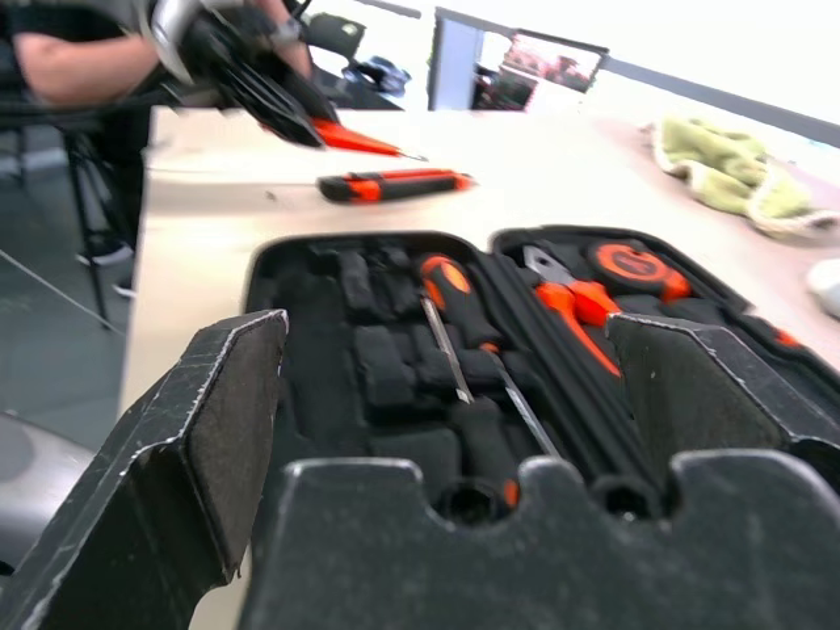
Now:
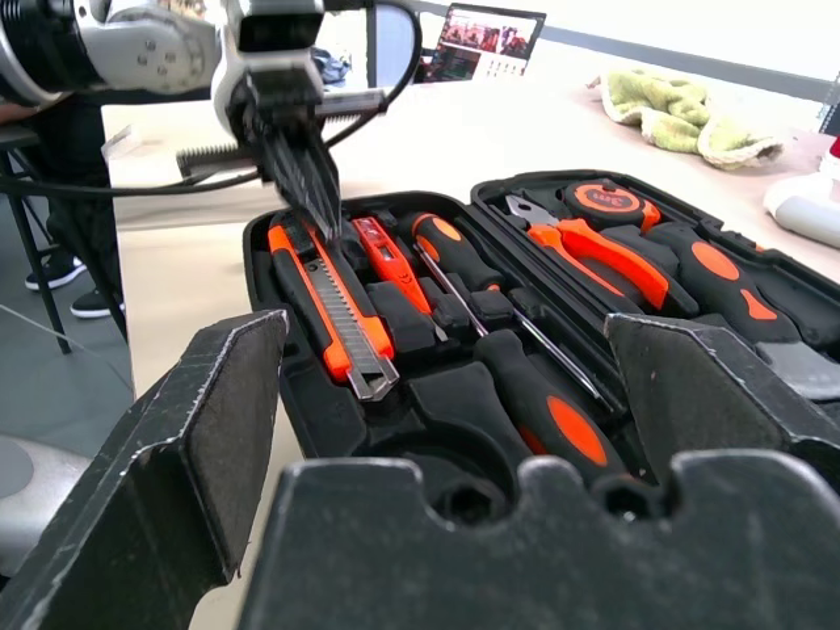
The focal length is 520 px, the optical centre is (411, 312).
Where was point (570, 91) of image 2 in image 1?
[621, 131]
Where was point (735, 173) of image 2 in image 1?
[784, 243]
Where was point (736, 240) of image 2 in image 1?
[760, 328]
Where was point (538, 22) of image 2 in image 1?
[601, 57]
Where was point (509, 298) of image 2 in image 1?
[503, 361]
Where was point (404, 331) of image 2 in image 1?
[384, 384]
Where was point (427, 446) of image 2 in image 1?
hidden
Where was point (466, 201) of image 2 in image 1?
[482, 248]
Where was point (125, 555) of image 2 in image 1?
on the gripper
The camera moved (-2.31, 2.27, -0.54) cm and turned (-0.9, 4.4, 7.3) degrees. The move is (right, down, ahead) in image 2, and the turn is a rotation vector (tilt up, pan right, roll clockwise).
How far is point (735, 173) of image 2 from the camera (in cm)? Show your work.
Match in image 1: (784, 243)
Lens distortion: small
Without the rotation = (784, 243) rotated by (0.9, -4.4, -7.3) degrees = (716, 196)
Disparity in y = 196 − 173 = 23 px
Pixels from centre = 196 − 312 = -116 px
Depth = (focal length × move down − pixels from centre × move ahead) ÷ disparity = (520 × 2.27 − (-116) × (-0.54)) ÷ 23 = (1180.4 − 62.64) ÷ 23 = 1117.76 ÷ 23 = 48.6 cm
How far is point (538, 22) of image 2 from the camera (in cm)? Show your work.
Match in image 1: (601, 57)
Lens distortion: small
Without the rotation = (601, 57) rotated by (0.9, -4.4, -7.3) degrees = (525, 33)
Disparity in x = 525 − 538 = -13 px
Pixels from centre = 525 − 411 = 114 px
Depth = (focal length × move right − pixels from centre × move ahead) ÷ disparity = (520 × (-2.31) − 114 × (-0.54)) ÷ (-13) = (-1201.2 − (-61.56)) ÷ (-13) = -1139.64 ÷ (-13) = 87.7 cm
